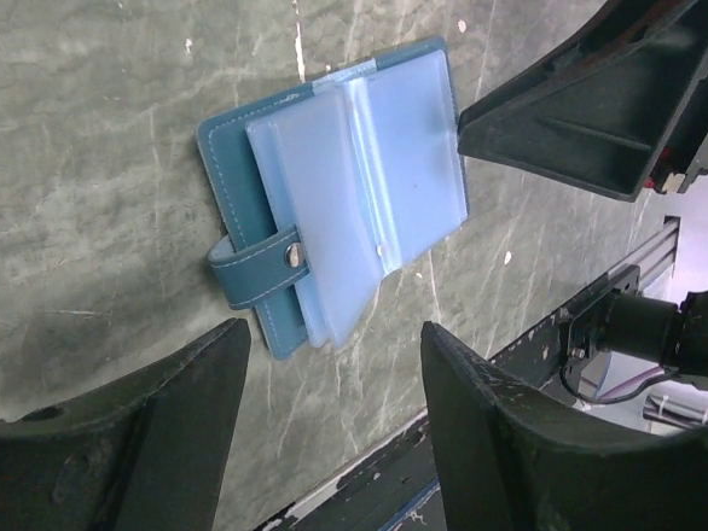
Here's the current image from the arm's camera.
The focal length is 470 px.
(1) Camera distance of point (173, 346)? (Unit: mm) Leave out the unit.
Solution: 176
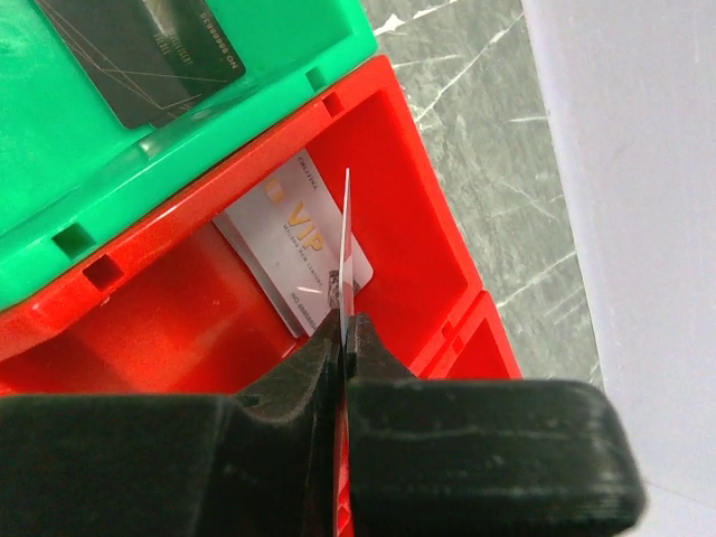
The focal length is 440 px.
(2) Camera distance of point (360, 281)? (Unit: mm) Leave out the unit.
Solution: 254
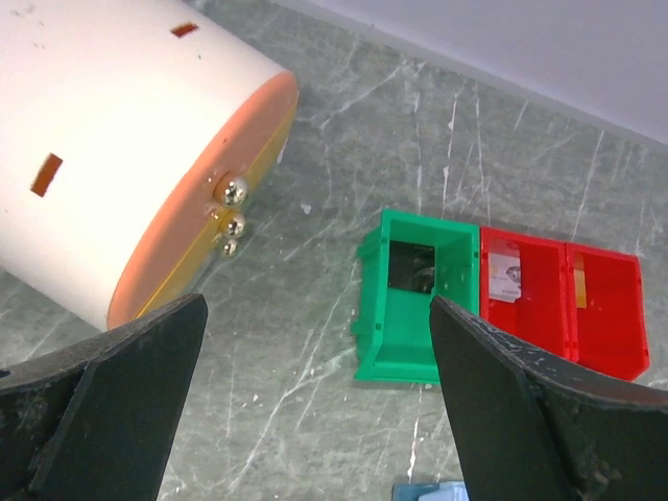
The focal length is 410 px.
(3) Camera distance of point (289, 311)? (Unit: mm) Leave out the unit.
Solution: 465
